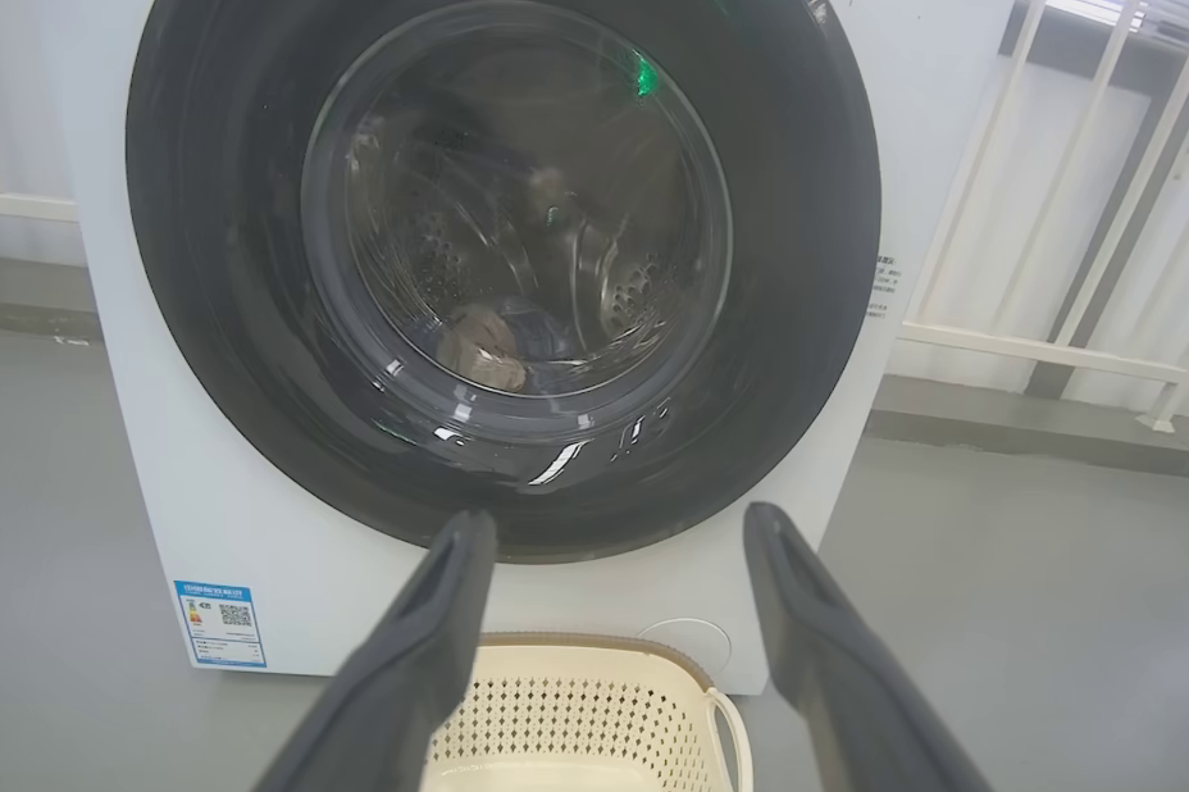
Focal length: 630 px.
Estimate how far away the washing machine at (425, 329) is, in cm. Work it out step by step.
Actual span ≈ 55.5 cm
Edges: (104, 329), (894, 329)
Apparent span = 894 − 104 = 790 px
Distance from the camera = focal length × actual span / apparent span = 630 × 55.5 / 790 = 44.3 cm
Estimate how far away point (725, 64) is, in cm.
35.3
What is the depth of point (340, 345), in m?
0.443
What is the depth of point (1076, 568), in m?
0.985
